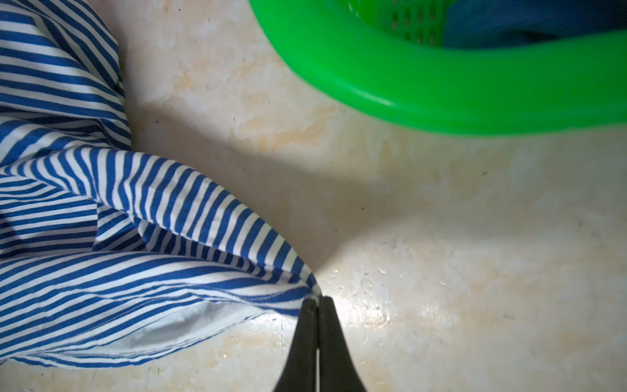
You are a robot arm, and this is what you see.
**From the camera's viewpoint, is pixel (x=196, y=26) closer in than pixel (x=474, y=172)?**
no

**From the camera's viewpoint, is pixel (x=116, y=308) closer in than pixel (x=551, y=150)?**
no

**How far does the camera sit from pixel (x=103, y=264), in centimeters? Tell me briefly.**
Close to 13.2 centimeters.

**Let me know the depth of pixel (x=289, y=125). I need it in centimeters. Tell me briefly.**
About 15.0 centimeters.

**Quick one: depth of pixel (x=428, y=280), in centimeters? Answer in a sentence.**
Pixel (x=428, y=280) sits about 13.4 centimeters away.

